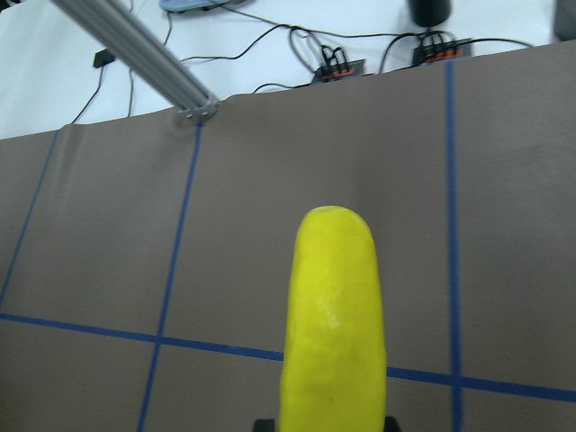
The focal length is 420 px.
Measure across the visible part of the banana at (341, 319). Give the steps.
True size ~ 3.3 cm
Endpoints: (288, 318), (383, 320)
Apparent size = sqrt((383 - 288)**2 + (320 - 318)**2) = 95 px
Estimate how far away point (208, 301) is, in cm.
58.0
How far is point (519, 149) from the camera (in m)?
0.474
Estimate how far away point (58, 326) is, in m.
0.685
